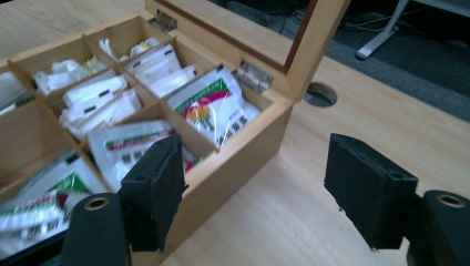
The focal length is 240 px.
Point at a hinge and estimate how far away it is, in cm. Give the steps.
Position in the image: (249, 74)
Endpoints: (248, 86), (258, 69)
Size in the image = √((258 - 248)² + (86 - 69)²) = 20 px
Real size ≈ 1.8 cm
Depth = focal length × real size / size in the image = 240 × 1.8 / 20 = 21.6 cm
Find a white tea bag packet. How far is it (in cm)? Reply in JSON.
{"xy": [120, 143], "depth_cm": 17.5}
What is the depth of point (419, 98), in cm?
130.3
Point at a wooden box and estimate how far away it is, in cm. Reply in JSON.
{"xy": [214, 38], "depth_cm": 24.1}
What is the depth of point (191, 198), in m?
0.163
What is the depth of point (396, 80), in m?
1.390
